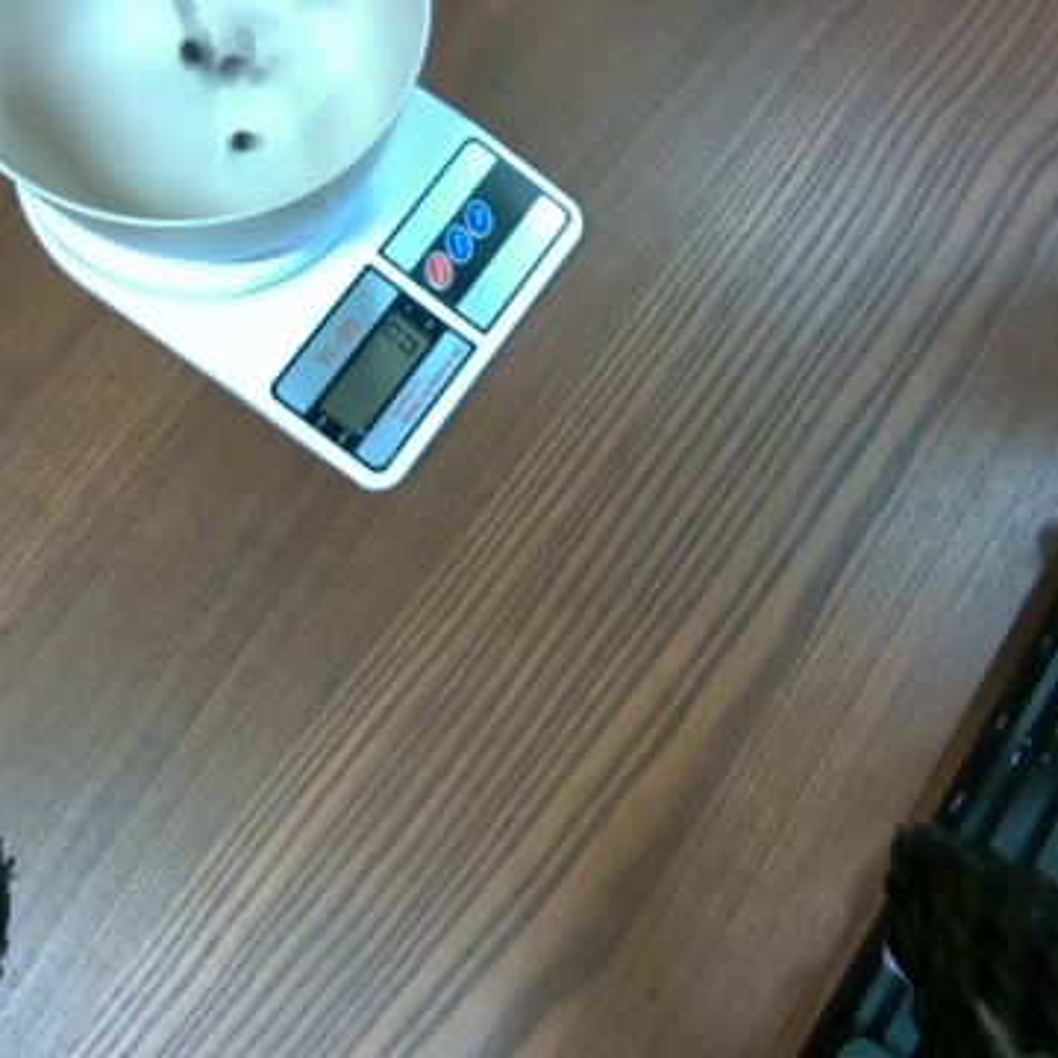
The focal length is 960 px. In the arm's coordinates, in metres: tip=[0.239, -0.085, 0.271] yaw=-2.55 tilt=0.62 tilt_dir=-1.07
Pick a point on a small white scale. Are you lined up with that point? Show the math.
Small white scale: at (354, 348)
Where the gripper would land if lowered vertically: (420, 737)
Gap right in the image ≈ -0.029 m
Gap up in the image ≈ 0.152 m
Image right, in the arm's axes = (cos(yaw), sin(yaw)) = (cos(-2.55), sin(-2.55)) = (-0.830, -0.558)
Image up, in the arm's axes = (-sin(yaw), cos(yaw)) = (0.558, -0.830)
Move = gap right · image right + gap up · image up = -0.029 · (-0.830, -0.558) + 0.152 · (0.558, -0.830) = (0.109, -0.110) m
New position = tip + move = (0.239, -0.085) + (0.109, -0.110) = (0.348, -0.195) m
Distance to move = √(0.109² + (-0.110)²) = 0.155 m
Lined up (within 0.02 m)? 0.155 ≥ 0.02, so no
